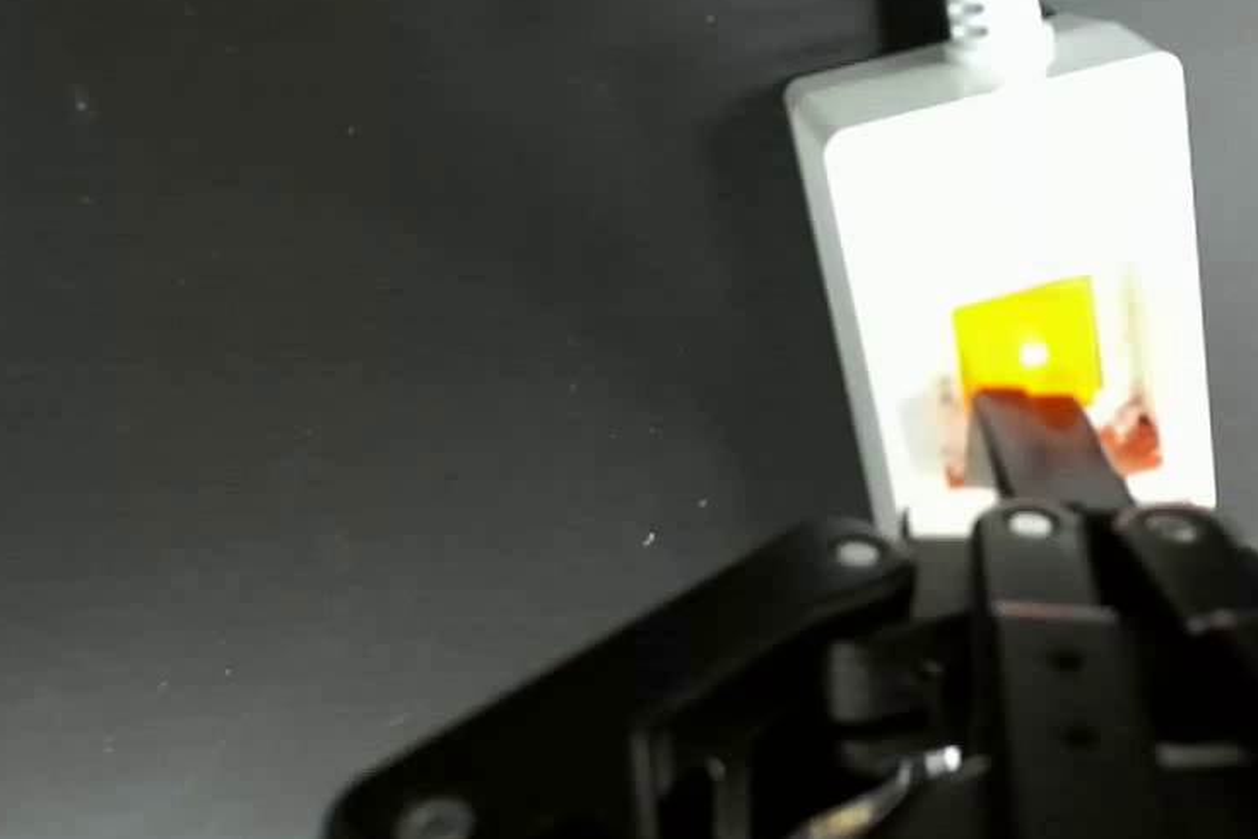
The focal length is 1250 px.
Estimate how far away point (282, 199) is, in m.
0.188
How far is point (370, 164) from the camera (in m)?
0.188
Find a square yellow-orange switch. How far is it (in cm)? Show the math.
Location: (1024, 335)
Edges: (959, 357), (1096, 340)
Size in the image = √((1096 - 959)² + (357 - 340)²) = 138 px
Real size ≈ 2.0 cm
Distance = focal length · real size / size in the image = 1250 · 2.0 / 138 = 18.1 cm
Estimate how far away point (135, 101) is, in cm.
18.0
